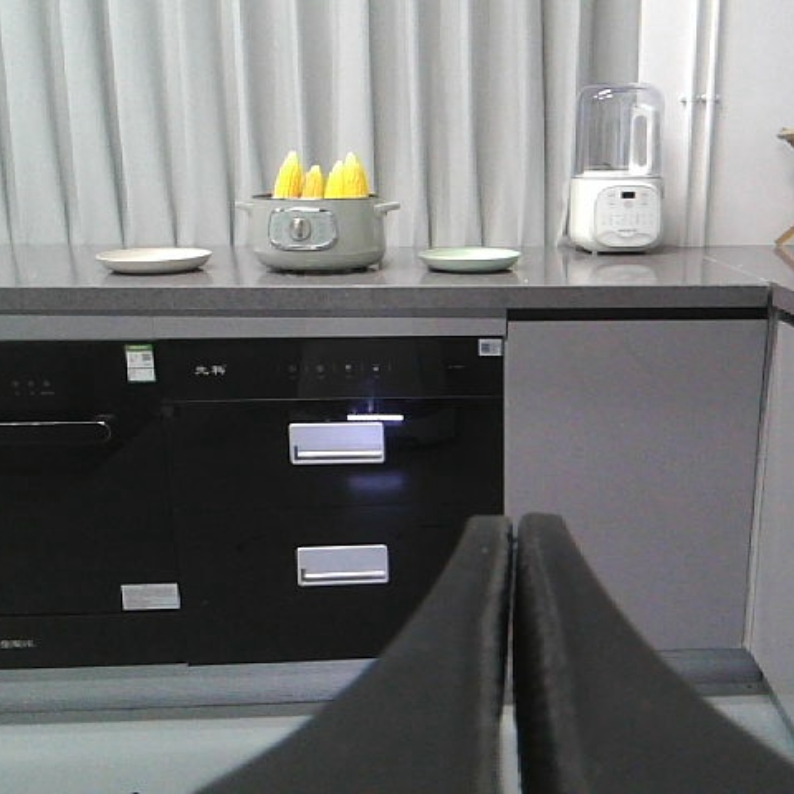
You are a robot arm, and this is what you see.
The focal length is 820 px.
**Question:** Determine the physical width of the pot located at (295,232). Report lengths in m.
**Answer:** 0.12 m

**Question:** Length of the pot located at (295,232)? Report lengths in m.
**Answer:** 0.24 m

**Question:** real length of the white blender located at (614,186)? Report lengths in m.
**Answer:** 0.36 m

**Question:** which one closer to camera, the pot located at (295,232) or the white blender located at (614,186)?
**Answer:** The pot

